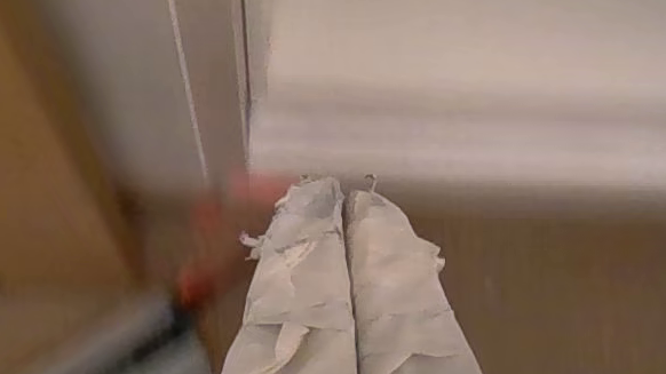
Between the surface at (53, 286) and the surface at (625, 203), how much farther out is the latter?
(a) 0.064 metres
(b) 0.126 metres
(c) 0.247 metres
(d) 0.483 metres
b
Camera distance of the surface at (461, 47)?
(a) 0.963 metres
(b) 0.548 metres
a
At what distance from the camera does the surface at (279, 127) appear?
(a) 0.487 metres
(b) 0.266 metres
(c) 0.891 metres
c
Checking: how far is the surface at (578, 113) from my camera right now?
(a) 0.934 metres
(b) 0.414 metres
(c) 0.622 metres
a
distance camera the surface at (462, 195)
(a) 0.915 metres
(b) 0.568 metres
a
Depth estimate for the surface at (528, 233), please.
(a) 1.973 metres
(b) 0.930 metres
b
